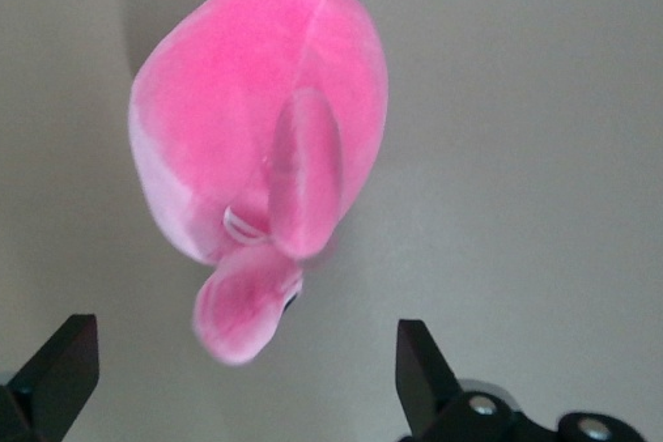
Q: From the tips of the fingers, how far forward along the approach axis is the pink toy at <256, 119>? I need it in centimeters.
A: 5.5
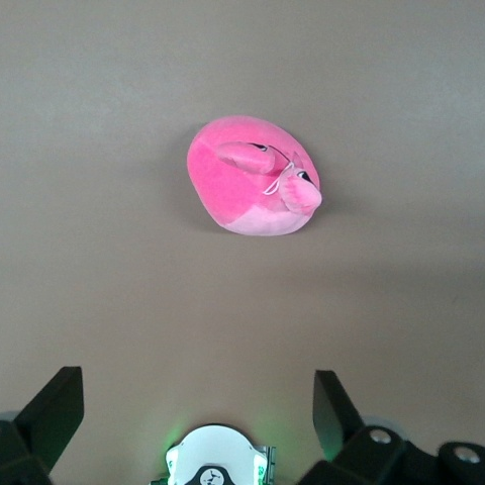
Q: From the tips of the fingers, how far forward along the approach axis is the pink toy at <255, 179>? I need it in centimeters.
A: 28.5
